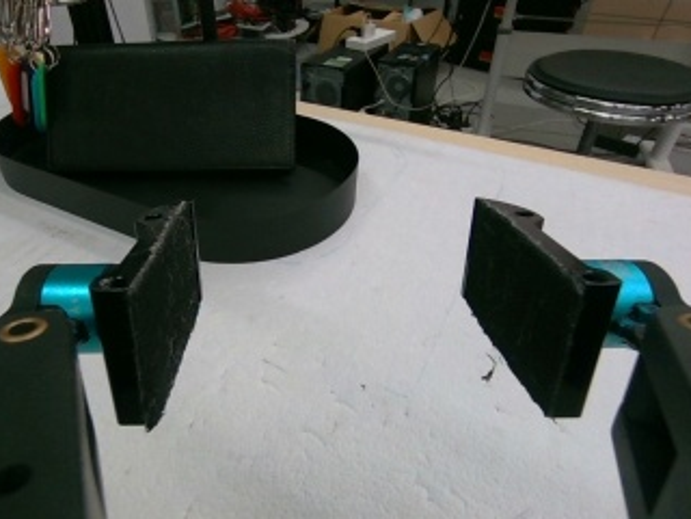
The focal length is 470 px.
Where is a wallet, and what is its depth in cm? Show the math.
Pixel: (163, 107)
Endpoints: (48, 107), (294, 107)
Size in pixels = 294 - 48 = 246 px
Physical size ≈ 18.3 cm
Depth = focal length · physical size / size in pixels = 470 · 18.3 / 246 = 35.0 cm
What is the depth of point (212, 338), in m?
0.23
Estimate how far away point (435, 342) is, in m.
0.22
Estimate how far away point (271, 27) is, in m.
2.54
